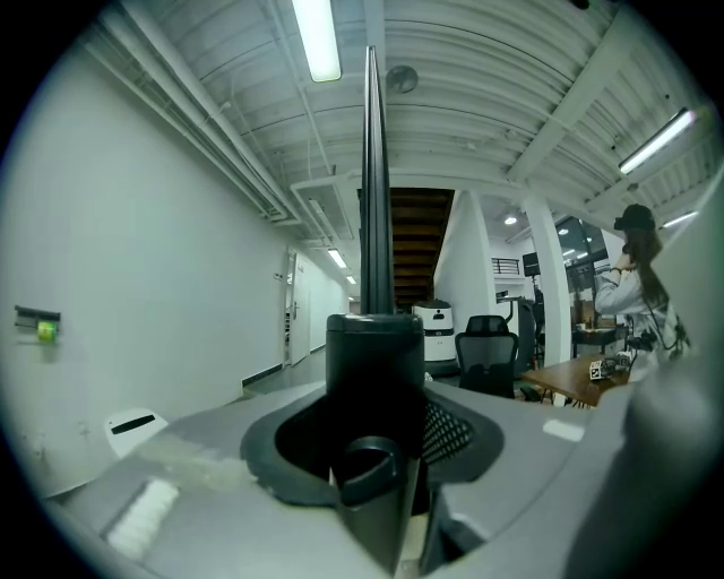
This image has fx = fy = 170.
What's the camera depth reading for the black cylindrical fitting at [375, 368]?
A: 0.08 m
B: 0.04 m
A
What's the camera depth reading for point [207, 282]?
A: 0.69 m
B: 1.38 m
B
What's the camera depth reading for point [397, 256]?
A: 2.95 m
B: 5.16 m
A
